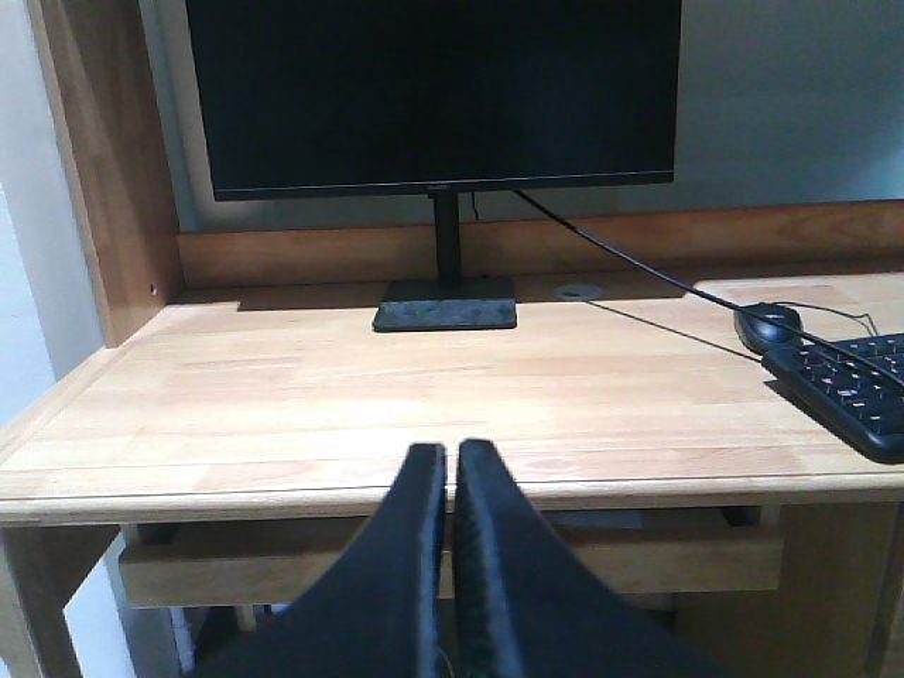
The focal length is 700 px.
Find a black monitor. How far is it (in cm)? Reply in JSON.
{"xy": [431, 92], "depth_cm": 77.7}
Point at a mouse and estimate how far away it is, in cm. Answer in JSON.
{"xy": [767, 325], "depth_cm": 71.7}
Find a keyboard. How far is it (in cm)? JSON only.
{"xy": [846, 390], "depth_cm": 57.5}
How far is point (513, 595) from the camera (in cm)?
7.2
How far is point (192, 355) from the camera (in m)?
0.774
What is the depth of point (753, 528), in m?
0.556
